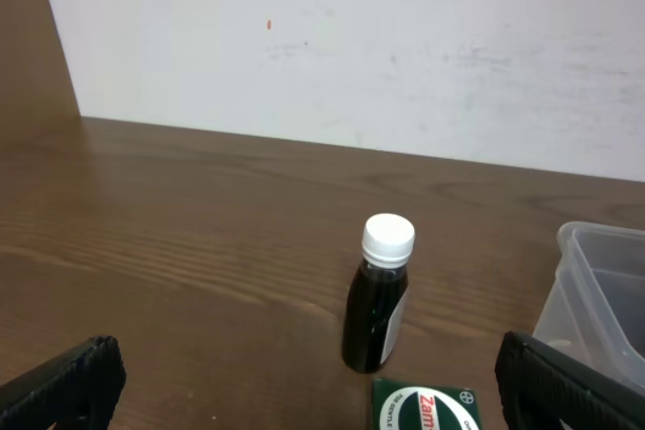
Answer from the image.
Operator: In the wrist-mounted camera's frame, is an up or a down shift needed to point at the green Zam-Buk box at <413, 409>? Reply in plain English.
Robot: Shift down.
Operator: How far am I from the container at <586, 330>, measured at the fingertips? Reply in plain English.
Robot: roughly 192 mm
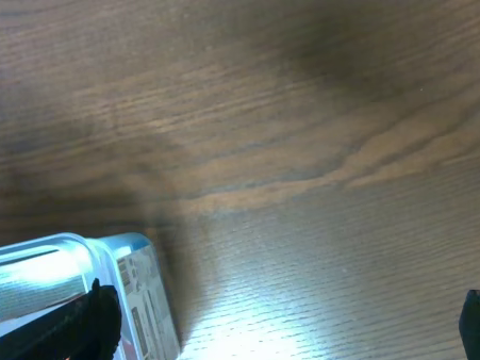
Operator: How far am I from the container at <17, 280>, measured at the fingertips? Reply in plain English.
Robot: roughly 214 mm
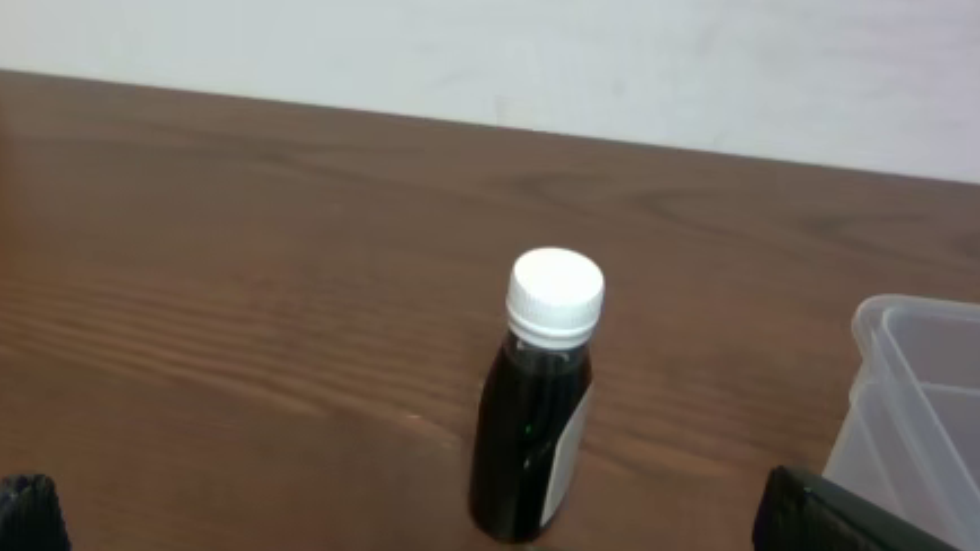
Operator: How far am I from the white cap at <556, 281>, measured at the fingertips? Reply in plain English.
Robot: roughly 146 mm
